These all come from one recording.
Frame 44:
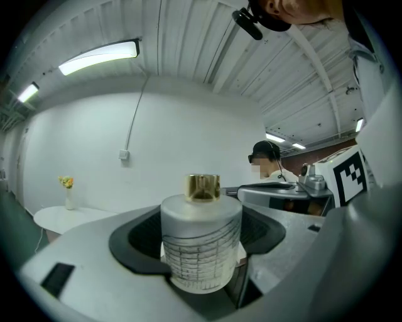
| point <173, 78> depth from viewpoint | 114.6 centimeters |
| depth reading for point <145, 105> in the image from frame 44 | 95.5 centimeters |
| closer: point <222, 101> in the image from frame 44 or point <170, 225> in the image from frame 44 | point <170, 225> in the image from frame 44 |
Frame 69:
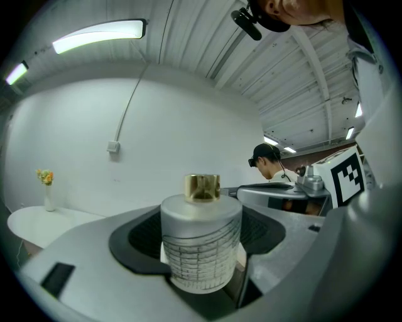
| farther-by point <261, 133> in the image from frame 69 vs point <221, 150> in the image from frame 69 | 42.2 centimeters |
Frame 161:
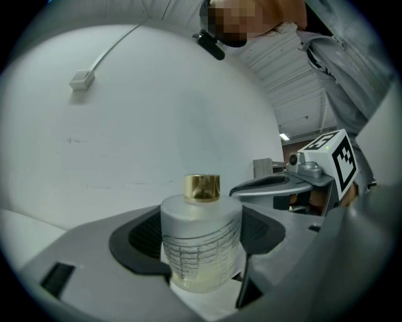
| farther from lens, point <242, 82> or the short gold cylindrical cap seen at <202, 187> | point <242, 82> |
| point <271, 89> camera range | 137.1 centimeters |
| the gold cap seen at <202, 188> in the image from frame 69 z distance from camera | 6.9 centimeters |
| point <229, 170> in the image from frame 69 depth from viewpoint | 105.4 centimeters |
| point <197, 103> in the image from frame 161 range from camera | 43.4 centimeters |
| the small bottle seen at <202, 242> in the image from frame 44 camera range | 5.4 centimeters |
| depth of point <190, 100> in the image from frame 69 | 100.5 centimeters |
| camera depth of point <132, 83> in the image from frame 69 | 74.7 centimeters |
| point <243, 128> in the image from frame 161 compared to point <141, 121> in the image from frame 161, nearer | point <141, 121> in the image from frame 161 |
